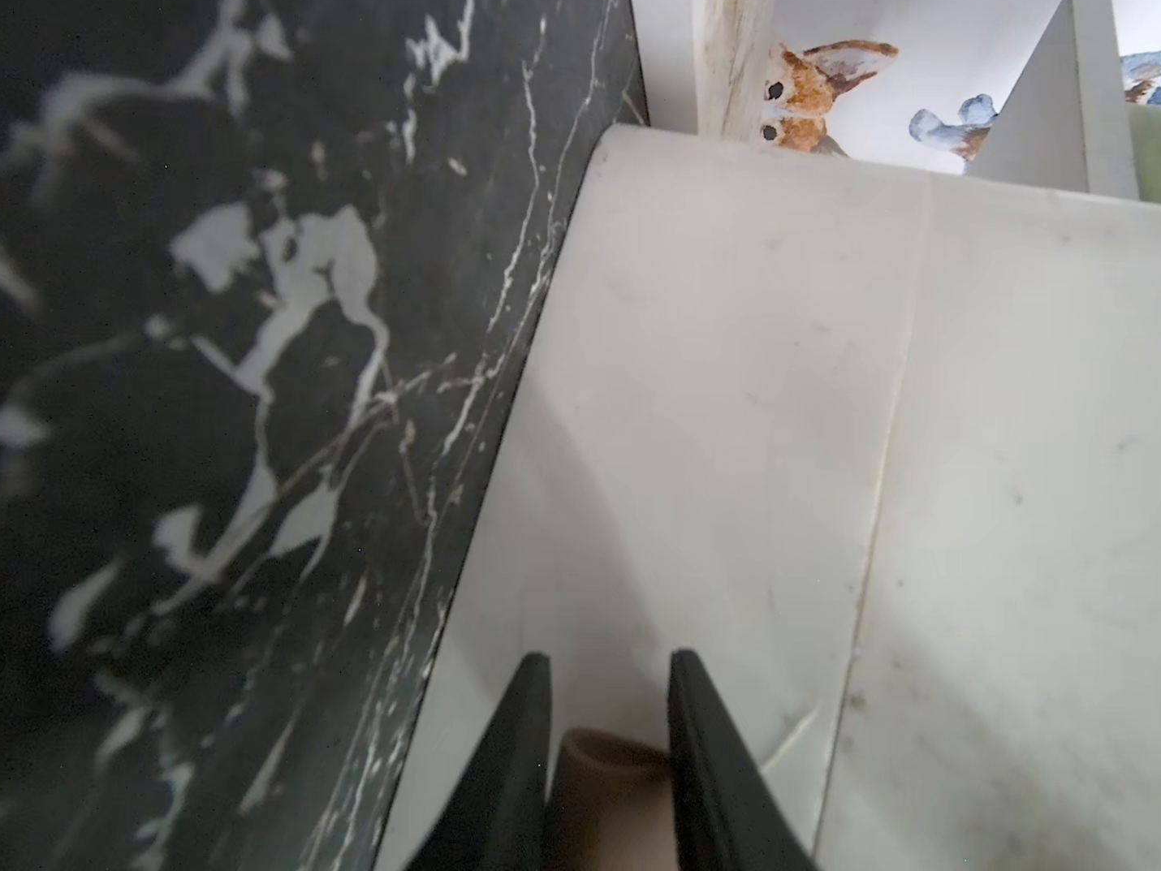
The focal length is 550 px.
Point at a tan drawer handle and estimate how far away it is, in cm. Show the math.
Pixel: (610, 775)
Opposite edges: (551, 799), (671, 799)
Size in pixels = 671 - 551 = 120 px
Actual size: about 1.8 cm
Distance from the camera = focal length * actual size / size in pixels = 550 * 1.8 / 120 = 8.2 cm
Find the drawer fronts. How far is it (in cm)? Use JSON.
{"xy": [695, 404], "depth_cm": 11.2}
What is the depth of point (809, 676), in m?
0.096
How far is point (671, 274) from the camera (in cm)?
12.0
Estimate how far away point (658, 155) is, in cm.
12.9
